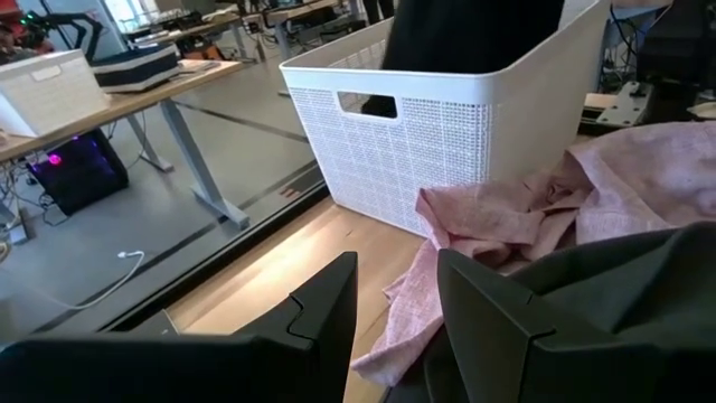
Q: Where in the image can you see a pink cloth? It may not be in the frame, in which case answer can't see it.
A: (x=515, y=213)
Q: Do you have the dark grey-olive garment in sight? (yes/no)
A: Yes.
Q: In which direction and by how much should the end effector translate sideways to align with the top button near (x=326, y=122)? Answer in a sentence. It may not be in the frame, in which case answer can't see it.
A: can't see it
